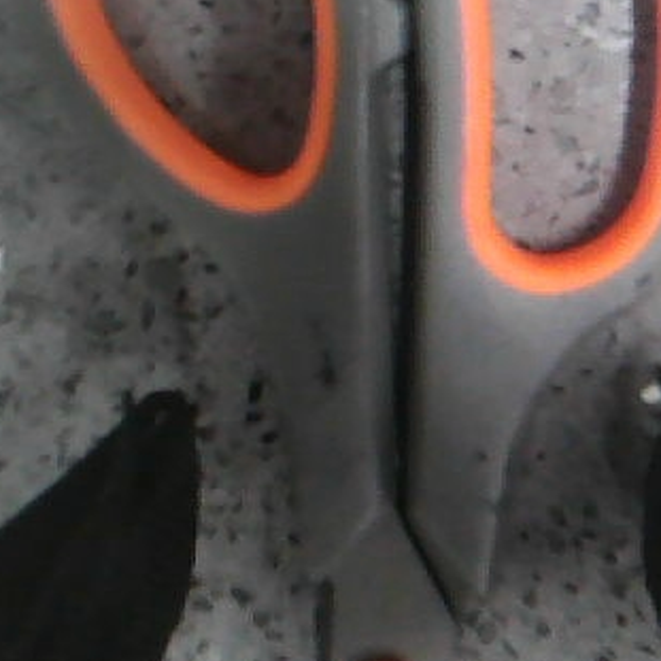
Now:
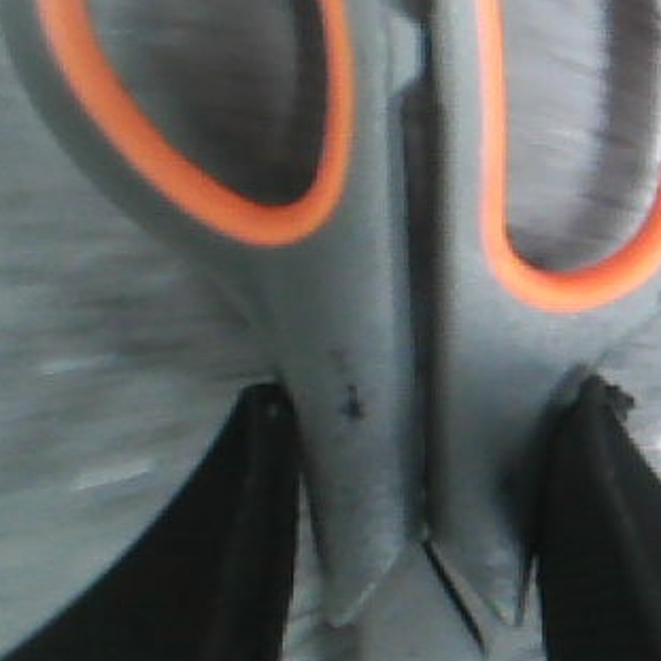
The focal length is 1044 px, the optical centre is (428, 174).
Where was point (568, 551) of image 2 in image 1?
on the gripper
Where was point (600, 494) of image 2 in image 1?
on the gripper
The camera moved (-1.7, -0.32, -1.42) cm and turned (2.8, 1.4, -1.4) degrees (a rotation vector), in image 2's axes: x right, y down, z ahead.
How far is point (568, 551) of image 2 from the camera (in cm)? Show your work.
Match in image 1: it moves with the camera, so can't triangulate
Depth by eye ~ 9.7 cm
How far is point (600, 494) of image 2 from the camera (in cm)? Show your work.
Match in image 1: it moves with the camera, so can't triangulate
Depth by eye ~ 9.1 cm
